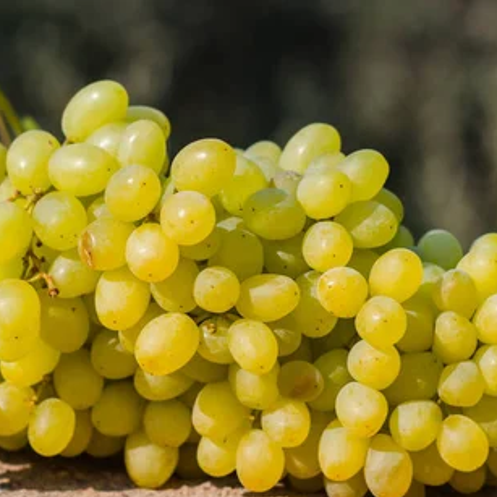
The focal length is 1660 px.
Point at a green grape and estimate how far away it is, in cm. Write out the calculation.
Position in the image: (12, 319)
Edges: (7, 360), (16, 279)
Apparent span = √((16 - 7)² + (360 - 279)²) = 81 px
True span ≈ 1.9 cm
Depth = focal length × true span / apparent span = 1660 × 1.9 / 81 = 38.9 cm
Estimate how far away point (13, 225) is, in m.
0.39
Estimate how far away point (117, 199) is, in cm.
38.3
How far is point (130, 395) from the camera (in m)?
0.42
